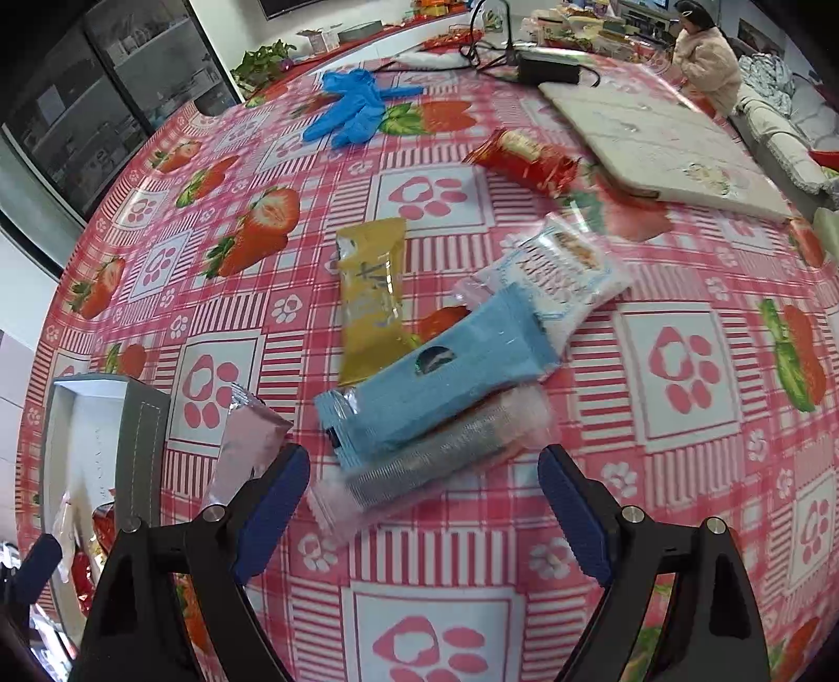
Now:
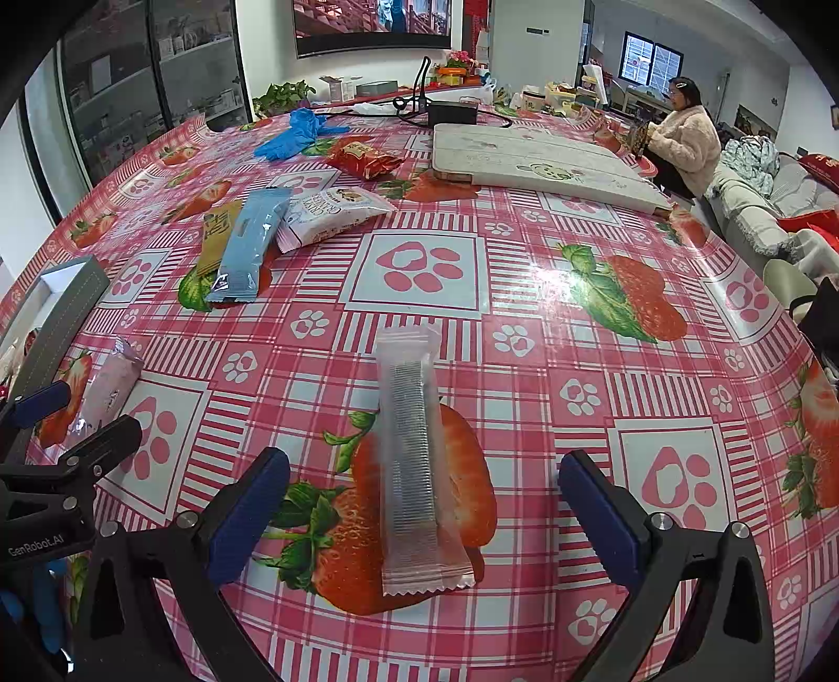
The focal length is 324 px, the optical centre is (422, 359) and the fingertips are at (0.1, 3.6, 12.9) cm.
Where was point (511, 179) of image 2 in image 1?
[690, 197]
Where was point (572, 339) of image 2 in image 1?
[782, 429]
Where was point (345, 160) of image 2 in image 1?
[502, 161]
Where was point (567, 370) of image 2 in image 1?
[780, 461]
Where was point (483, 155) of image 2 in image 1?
[641, 148]
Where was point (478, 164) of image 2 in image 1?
[652, 170]
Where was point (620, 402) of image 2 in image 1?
[799, 477]
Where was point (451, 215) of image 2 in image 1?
[675, 269]
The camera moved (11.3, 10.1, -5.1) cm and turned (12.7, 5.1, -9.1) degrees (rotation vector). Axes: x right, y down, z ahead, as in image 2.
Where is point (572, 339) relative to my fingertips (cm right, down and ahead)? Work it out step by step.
Match in image 1: (782, 429)
Lens distortion: too large to triangulate
Depth by eye ≈ 14.3 cm
Right of the camera ≈ 7.2 cm
Down from the camera ≈ -1.0 cm
Offset = (right, down, depth) − fingertips = (7.2, -1.0, 14.3) − (0.1, 3.6, 12.9) = (7.1, -4.6, 1.4) cm
If I closed now, would that point be between the fingertips? no
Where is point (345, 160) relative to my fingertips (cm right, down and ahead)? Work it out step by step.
Match in image 1: (502, 161)
Lens distortion: too large to triangulate
Depth by eye ≈ 23.3 cm
Right of the camera ≈ -6.6 cm
Down from the camera ≈ -16.9 cm
Offset = (right, down, depth) − fingertips = (-6.6, -16.9, 23.3) − (0.1, 3.6, 12.9) = (-6.7, -20.5, 10.4) cm
If I closed now, would that point be between the fingertips? no
